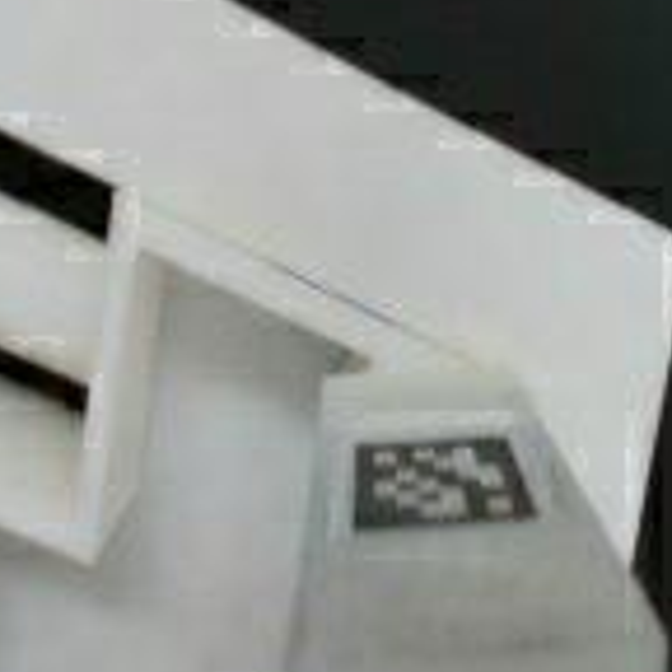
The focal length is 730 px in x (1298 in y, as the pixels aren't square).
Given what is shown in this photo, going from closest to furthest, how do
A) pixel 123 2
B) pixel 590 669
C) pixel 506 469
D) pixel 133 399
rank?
pixel 590 669, pixel 506 469, pixel 123 2, pixel 133 399

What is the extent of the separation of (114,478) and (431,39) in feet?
0.249

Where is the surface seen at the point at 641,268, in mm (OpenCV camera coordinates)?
(52, -7, 121)

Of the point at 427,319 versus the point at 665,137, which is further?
the point at 665,137

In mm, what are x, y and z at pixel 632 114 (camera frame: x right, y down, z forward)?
(60, -25, 145)

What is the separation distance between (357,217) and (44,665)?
89 millimetres

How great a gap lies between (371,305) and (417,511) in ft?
0.157

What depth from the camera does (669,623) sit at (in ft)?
0.505

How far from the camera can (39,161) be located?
150 mm

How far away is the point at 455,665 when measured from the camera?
0.061m

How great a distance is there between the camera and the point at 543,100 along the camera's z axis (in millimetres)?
145

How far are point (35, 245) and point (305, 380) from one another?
5.1 centimetres

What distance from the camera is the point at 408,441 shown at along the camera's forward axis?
0.293 feet

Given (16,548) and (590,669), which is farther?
(16,548)

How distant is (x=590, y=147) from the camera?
0.146m

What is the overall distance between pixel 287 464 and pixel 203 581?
0.023 m

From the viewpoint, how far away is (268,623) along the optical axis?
0.157 meters

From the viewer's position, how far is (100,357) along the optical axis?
0.418 feet

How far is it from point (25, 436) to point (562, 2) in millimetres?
113

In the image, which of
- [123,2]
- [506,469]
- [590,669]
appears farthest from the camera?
[123,2]

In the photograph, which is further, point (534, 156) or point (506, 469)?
point (534, 156)

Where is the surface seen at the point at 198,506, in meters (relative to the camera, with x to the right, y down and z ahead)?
(-0.028, 0.020, 0.156)

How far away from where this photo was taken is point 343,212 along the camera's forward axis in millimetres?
122
